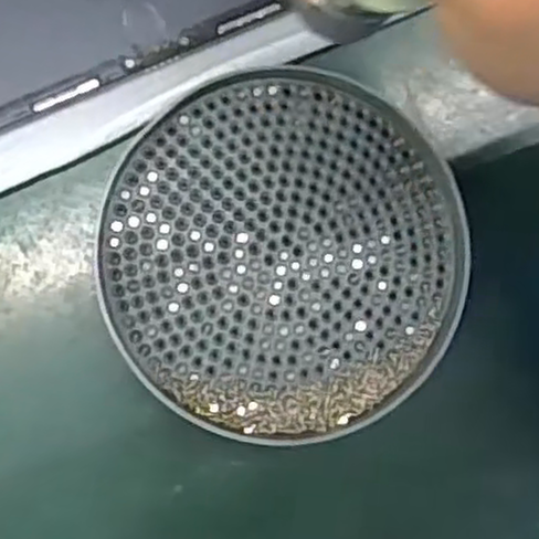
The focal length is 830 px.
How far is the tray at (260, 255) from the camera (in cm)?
26.4
